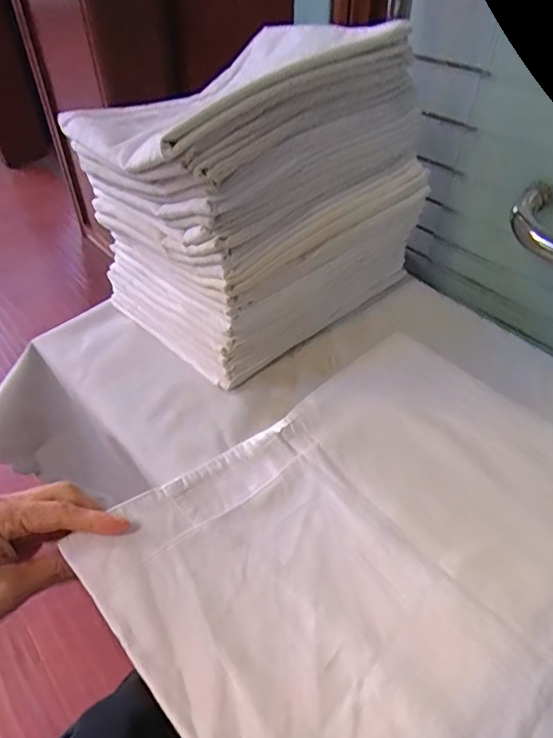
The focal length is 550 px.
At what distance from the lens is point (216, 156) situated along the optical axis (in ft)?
1.356

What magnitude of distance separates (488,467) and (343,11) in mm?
626

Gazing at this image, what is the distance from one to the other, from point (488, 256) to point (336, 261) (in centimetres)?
26.7

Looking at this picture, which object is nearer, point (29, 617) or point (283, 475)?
point (283, 475)

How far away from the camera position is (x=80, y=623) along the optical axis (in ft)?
3.570

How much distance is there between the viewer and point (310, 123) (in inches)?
18.59

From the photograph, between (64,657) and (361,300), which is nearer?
(361,300)

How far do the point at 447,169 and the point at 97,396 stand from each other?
463 mm

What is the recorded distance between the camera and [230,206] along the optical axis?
440mm

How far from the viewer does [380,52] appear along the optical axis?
49.3 cm

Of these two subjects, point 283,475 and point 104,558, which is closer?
point 104,558

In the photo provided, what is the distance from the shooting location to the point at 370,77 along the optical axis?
499 millimetres

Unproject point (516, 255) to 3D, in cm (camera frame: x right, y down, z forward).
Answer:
(31.3, -14.8, 71.5)

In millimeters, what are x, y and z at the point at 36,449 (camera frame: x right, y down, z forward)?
(-306, 103, 700)

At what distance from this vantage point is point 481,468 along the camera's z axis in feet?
1.536

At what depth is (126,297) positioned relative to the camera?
61.7 centimetres

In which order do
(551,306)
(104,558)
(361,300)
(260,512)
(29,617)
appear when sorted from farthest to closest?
(29,617), (551,306), (361,300), (260,512), (104,558)

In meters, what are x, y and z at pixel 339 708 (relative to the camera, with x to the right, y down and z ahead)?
(0.039, 0.211, 0.341)

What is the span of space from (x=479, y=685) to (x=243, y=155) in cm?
41.1

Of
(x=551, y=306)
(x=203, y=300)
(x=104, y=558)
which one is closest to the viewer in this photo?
(x=104, y=558)

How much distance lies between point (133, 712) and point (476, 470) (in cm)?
40.8

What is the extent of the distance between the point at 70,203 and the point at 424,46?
2.086 m

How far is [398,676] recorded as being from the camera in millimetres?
355
